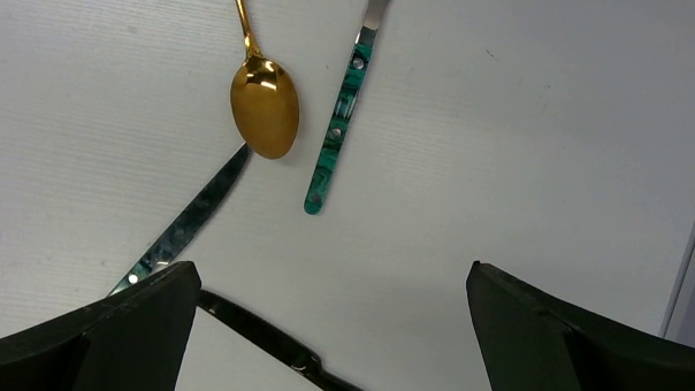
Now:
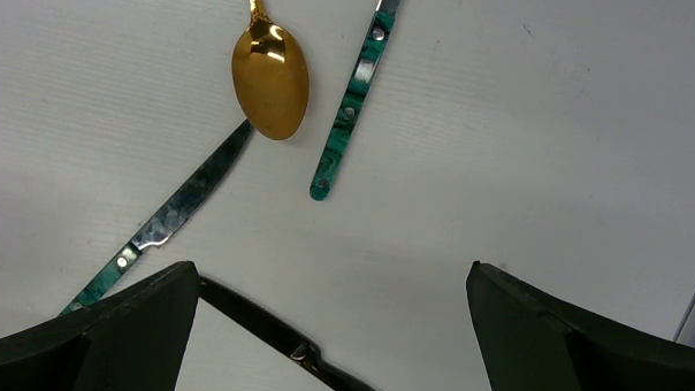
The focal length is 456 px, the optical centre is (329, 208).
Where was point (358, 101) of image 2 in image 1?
[344, 123]
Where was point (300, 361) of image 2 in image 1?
[302, 371]
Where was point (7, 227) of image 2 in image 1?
[28, 251]
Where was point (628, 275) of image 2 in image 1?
[607, 274]
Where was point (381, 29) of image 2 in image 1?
[360, 59]
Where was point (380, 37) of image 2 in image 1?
[360, 66]
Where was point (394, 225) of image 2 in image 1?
[383, 236]
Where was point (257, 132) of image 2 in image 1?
[254, 154]
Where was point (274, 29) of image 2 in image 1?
[266, 63]
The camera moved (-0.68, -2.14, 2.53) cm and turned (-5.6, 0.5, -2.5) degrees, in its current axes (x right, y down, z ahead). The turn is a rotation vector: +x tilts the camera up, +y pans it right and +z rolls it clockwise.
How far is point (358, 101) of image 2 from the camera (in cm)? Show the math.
In image 1: (344, 123)
Lens distortion: small
With the camera's turn undone = (344, 123) rotated by (5.6, -0.5, 2.5) degrees = (345, 77)
Parallax in y = 77 − 101 = -24 px
Pixels from centre = 77 − 208 = -131 px
Depth = (focal length × move down − pixels from centre × move ahead) ÷ parallax = (456 × (-2.14) − (-131) × 2.53) ÷ (-24) = (-975.84 − (-331.43)) ÷ (-24) = -644.41 ÷ (-24) = 26.9 cm
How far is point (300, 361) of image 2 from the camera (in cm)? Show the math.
In image 1: (302, 371)
Lens distortion: small
With the camera's turn undone = (302, 371) rotated by (5.6, -0.5, 2.5) degrees = (293, 321)
Parallax in y = 321 − 361 = -40 px
Pixels from centre = 321 − 208 = 113 px
Depth = (focal length × move down − pixels from centre × move ahead) ÷ parallax = (456 × (-2.14) − 113 × 2.53) ÷ (-40) = (-975.84 − 285.89) ÷ (-40) = -1261.73 ÷ (-40) = 31.5 cm
